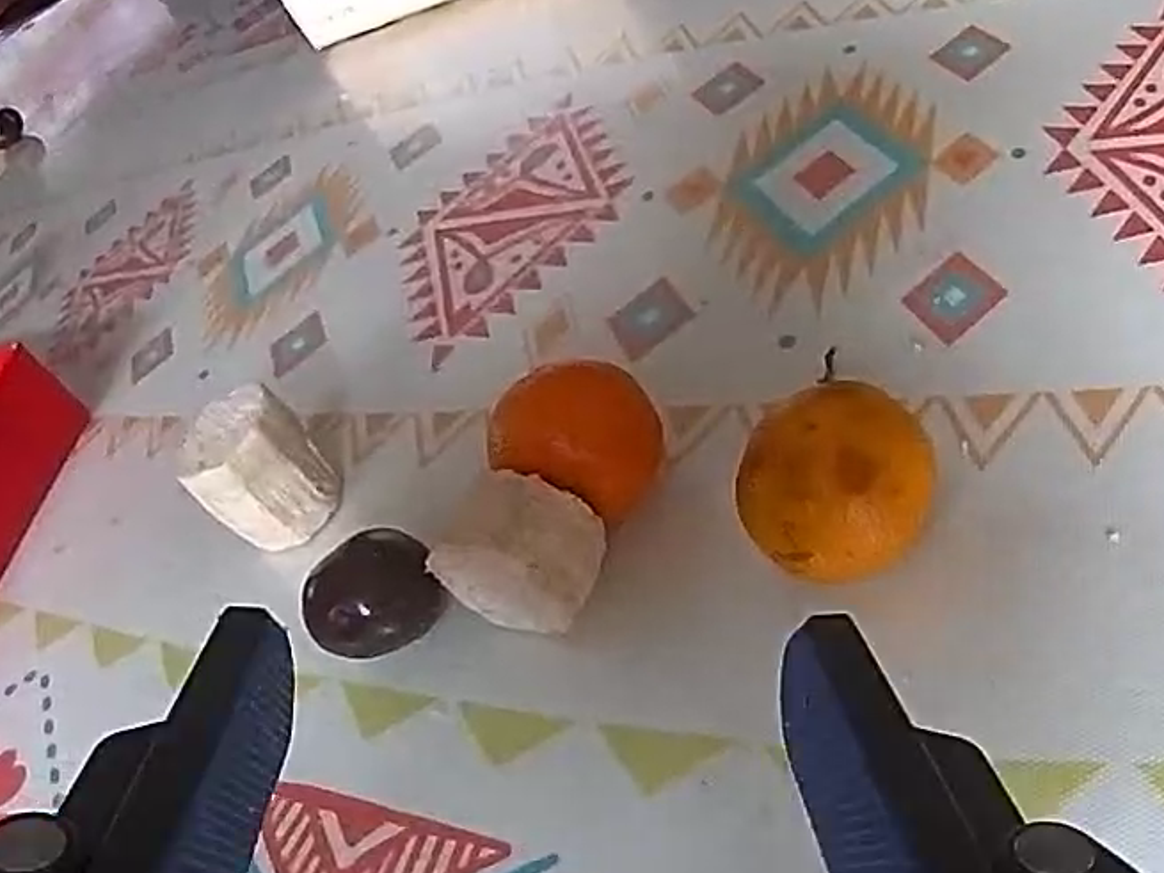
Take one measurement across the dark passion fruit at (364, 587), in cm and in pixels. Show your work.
Actual size ≈ 2.4 cm
Edges: (342, 543), (397, 651)
Apparent size = √((397 - 342)² + (651 - 543)²) = 121 px
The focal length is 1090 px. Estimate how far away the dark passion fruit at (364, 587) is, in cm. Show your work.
Depth = focal length × actual size / apparent size = 1090 × 2.4 / 121 = 21.6 cm
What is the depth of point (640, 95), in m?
0.322
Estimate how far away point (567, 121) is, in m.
0.330
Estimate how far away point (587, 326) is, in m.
0.262
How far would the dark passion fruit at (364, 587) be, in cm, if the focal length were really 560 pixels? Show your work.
Depth = focal length × actual size / apparent size = 560 × 2.4 / 121 = 11.1 cm
